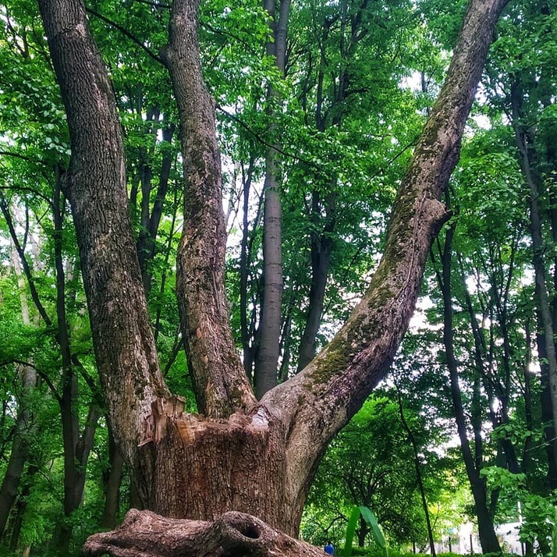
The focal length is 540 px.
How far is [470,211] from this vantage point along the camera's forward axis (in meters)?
8.00

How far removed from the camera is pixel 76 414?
10471mm

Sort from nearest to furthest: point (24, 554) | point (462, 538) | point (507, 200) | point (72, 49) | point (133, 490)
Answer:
point (72, 49) < point (507, 200) < point (133, 490) < point (24, 554) < point (462, 538)

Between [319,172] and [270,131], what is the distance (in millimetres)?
661

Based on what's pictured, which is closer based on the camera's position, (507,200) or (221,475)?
(221,475)

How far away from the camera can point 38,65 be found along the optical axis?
645 cm

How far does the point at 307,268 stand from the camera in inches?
426

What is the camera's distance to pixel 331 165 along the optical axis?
18.2 ft

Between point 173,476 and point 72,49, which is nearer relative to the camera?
point 173,476

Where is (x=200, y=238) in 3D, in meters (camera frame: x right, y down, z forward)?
(-0.53, -0.27, 3.62)

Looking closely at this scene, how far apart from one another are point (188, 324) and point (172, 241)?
8617 mm

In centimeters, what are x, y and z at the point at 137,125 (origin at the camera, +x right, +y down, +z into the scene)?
(-216, -235, 828)

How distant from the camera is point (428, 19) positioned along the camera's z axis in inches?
382

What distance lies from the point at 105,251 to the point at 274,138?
284 centimetres

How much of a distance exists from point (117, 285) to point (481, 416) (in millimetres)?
11651

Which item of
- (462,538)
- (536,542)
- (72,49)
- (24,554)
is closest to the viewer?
(72,49)

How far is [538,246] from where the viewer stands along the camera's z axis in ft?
23.5

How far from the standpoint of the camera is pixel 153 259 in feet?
29.2

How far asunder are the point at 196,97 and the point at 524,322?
10943mm

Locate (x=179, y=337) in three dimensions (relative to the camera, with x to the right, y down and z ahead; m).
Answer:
(-2.02, 1.20, 11.08)

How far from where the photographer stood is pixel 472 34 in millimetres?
4346

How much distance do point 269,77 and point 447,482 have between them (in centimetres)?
1435
